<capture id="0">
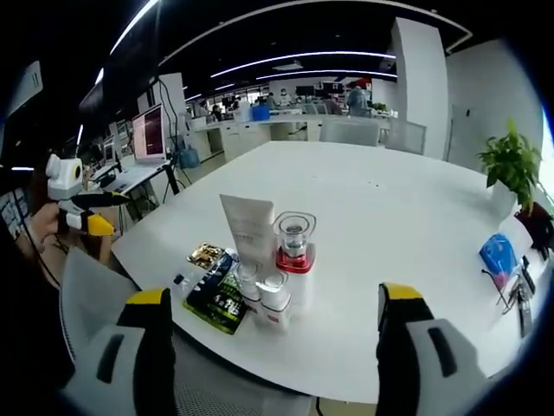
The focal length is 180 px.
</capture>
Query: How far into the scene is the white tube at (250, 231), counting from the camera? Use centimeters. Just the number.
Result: 18.0
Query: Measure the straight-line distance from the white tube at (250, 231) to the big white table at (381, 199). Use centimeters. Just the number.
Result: 44.7
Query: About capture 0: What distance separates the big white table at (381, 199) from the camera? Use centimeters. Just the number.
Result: 47.2
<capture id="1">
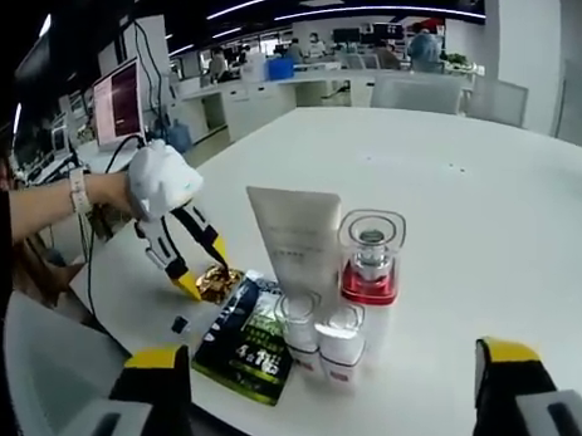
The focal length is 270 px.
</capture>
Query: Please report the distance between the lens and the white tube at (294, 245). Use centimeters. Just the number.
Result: 16.6
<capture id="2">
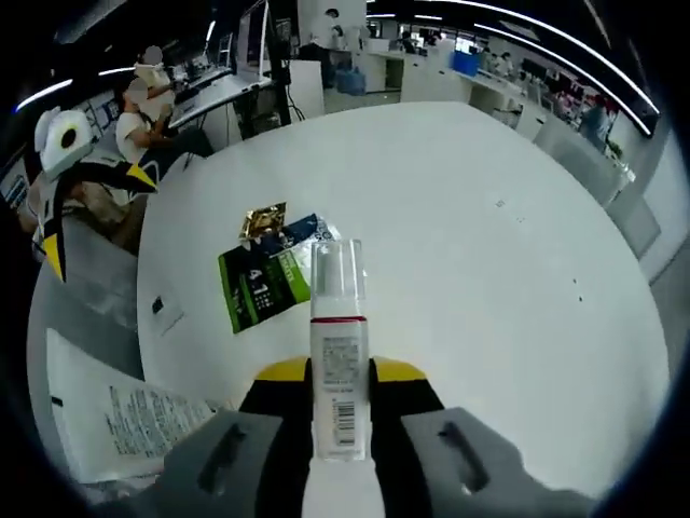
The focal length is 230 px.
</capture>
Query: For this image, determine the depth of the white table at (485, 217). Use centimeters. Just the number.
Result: 30.3
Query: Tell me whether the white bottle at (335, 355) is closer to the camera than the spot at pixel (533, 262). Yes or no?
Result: Yes
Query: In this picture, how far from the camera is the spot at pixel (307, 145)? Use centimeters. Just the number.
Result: 42.8
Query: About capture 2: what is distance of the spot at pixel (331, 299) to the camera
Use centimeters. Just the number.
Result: 10.8
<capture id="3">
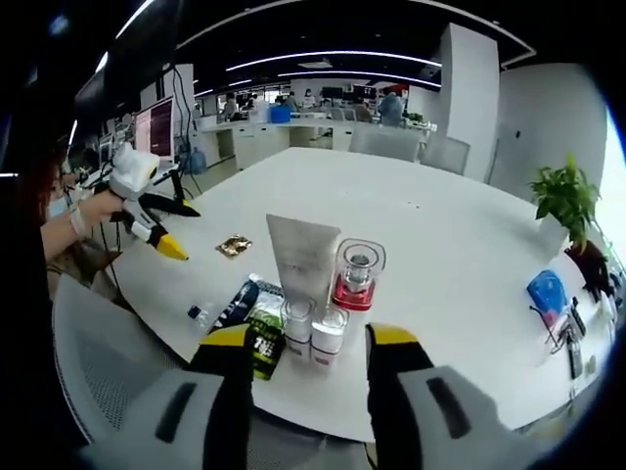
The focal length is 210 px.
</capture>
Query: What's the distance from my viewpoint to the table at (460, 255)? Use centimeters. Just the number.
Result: 38.4
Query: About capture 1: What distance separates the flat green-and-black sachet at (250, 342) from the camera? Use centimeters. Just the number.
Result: 27.1
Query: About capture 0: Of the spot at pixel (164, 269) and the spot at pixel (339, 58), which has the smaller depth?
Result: spot at pixel (164, 269)
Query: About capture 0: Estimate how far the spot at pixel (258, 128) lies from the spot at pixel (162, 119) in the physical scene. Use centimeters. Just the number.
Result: 225.0
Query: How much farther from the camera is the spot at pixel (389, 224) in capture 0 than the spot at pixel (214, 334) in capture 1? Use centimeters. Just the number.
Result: 9.4
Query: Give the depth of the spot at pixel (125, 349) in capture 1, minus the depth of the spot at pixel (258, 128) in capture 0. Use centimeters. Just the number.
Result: -231.5
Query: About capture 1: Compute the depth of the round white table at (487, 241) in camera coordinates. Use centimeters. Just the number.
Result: 32.0
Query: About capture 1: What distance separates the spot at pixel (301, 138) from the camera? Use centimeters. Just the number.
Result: 80.0
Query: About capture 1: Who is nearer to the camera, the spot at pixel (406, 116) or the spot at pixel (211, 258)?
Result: spot at pixel (211, 258)
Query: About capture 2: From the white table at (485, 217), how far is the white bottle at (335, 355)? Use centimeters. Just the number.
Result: 32.4
